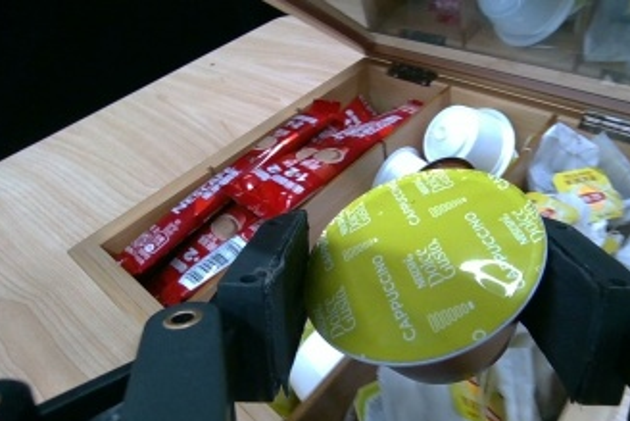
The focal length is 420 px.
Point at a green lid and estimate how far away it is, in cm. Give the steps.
Location: (427, 268)
Edges: (308, 306), (542, 228)
Size in pixels = √((542 − 308)² + (306 − 228)²) = 247 px
Real size ≈ 4.6 cm
Depth = focal length × real size ÷ size in pixels = 420 × 4.6 ÷ 247 = 7.8 cm
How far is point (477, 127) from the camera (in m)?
0.229
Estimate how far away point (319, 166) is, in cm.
21.5
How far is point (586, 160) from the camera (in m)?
0.223
